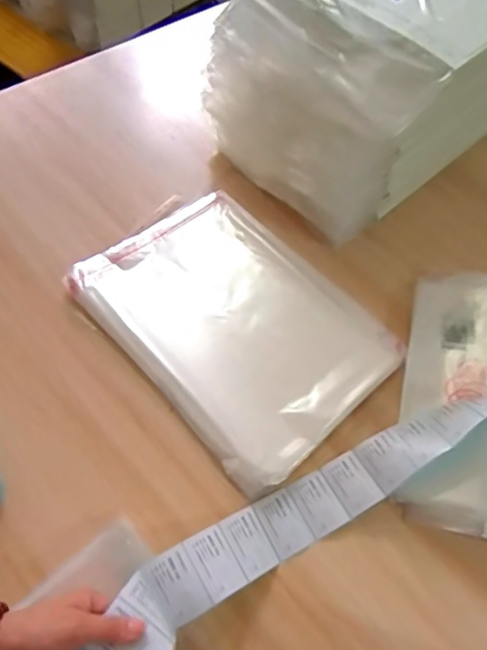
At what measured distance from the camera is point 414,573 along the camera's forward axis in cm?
50.0

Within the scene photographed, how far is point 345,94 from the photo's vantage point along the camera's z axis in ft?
1.87

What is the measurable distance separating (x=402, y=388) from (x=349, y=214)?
0.777ft

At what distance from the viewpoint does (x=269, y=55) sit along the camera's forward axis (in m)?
0.62

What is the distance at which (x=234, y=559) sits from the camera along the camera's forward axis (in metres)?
0.48

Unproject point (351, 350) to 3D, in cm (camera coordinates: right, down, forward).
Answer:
(12.7, 3.0, 60.7)

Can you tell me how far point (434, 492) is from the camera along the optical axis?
52.5 centimetres

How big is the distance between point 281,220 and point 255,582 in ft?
1.54

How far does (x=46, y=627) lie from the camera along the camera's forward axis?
0.37 meters

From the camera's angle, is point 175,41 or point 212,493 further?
point 175,41

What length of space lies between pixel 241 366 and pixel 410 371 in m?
0.20

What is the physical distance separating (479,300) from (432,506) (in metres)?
0.26

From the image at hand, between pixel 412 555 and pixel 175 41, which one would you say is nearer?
pixel 412 555

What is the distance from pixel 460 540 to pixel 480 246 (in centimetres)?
40.8

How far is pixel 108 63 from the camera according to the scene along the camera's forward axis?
915 mm

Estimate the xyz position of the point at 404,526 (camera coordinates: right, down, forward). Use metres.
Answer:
(0.163, 0.204, 0.520)

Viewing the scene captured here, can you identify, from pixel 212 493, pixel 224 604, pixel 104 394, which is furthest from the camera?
pixel 104 394

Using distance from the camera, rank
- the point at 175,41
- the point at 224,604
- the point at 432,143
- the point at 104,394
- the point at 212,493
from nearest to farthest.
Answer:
the point at 224,604, the point at 212,493, the point at 104,394, the point at 432,143, the point at 175,41

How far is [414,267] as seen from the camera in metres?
0.70

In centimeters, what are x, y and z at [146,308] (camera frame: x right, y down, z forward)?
(-11.9, -1.9, 62.1)

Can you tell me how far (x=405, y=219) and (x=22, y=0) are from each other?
198.4 centimetres

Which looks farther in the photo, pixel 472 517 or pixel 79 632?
pixel 472 517

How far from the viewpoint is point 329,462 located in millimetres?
551
